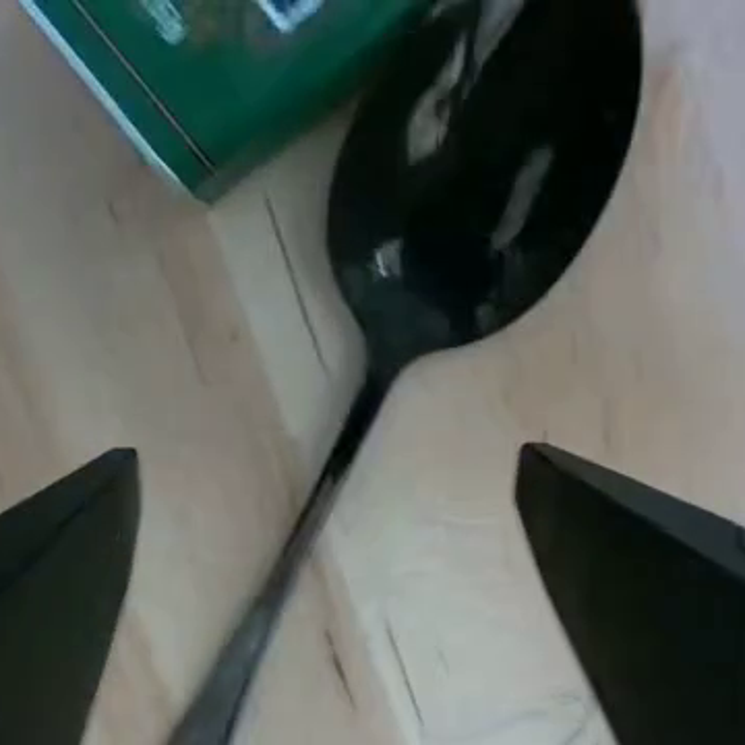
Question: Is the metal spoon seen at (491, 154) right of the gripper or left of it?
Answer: right

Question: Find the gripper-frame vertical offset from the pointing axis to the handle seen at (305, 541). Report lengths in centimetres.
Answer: Move 2.5 centimetres down.

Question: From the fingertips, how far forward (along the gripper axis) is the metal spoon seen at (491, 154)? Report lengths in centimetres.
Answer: About 1.8 centimetres.

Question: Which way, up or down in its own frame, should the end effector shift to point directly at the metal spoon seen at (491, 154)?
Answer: It's up in the gripper's frame.

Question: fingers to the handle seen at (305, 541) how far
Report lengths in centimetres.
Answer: 3.2 centimetres, roughly.

